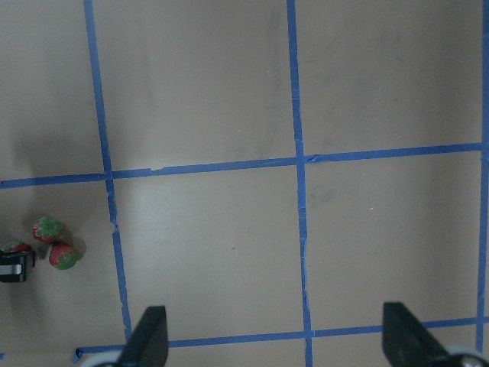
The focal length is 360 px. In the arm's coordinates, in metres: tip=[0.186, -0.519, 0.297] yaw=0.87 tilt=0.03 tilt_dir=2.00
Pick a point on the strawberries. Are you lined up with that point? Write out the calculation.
Strawberries: at (49, 228)
Spot straight below the gripper: (254, 210)
Error right in the picture ≈ -0.256 m
Error up in the picture ≈ -0.013 m
Picture right, in the arm's axes = (cos(yaw), sin(yaw)) = (cos(0.87), sin(0.87)) = (0.645, 0.764)
Picture up, in the arm's axes = (-sin(yaw), cos(yaw)) = (-0.764, 0.645)
Move = error right * picture right + error up * picture up = -0.256 * (0.645, 0.764) + (-0.013) * (-0.764, 0.645) = (-0.155, -0.204) m
New position = tip + move = (0.186, -0.519) + (-0.155, -0.204) = (0.031, -0.723) m
Distance to move = sqrt((-0.155)^2 + (-0.204)^2) = 0.256 m
Lined up (within 0.02 m)? 0.256 >= 0.02, so no
